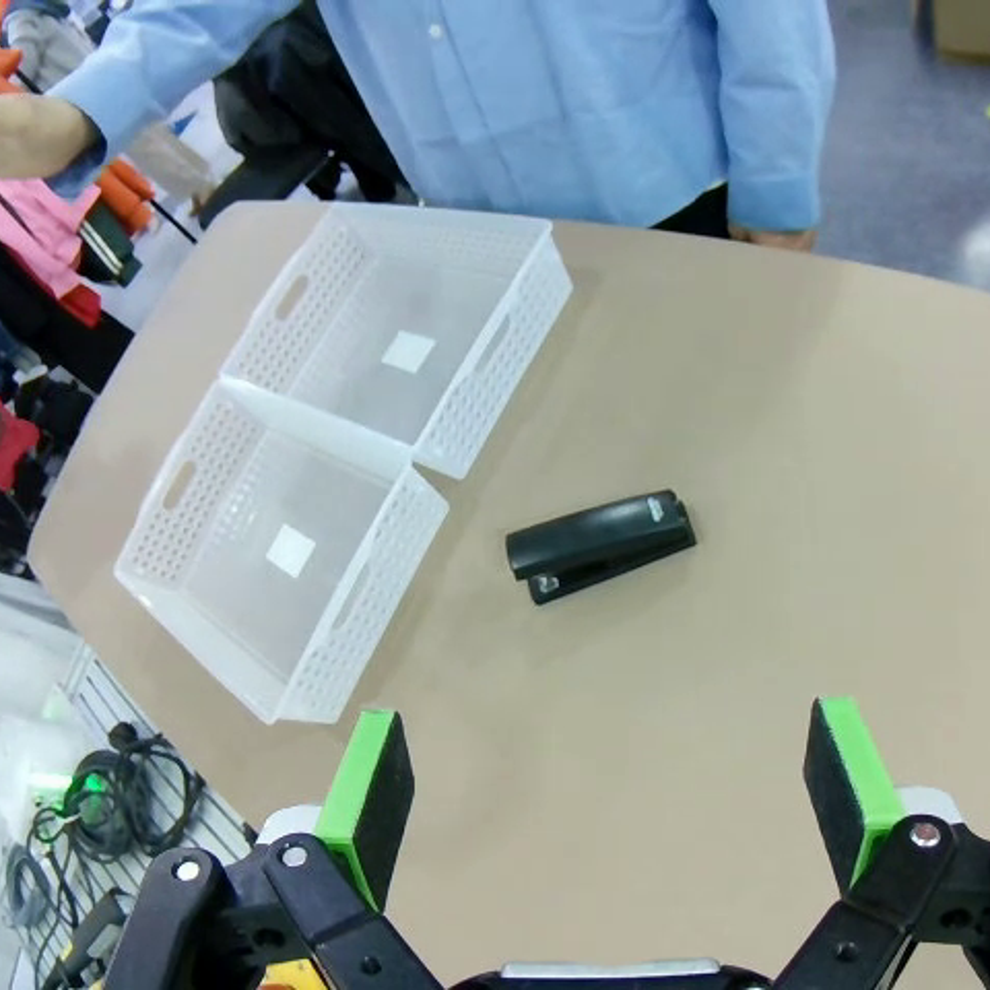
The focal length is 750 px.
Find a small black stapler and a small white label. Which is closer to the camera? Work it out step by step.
Small black stapler: pixel (566, 555), depth ≈ 46.4 cm
Small white label: pixel (291, 551), depth ≈ 61.8 cm
Depths: 46.4 < 61.8
Answer: small black stapler
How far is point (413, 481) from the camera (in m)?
0.516
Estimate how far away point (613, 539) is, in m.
0.463
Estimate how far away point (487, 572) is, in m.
0.537
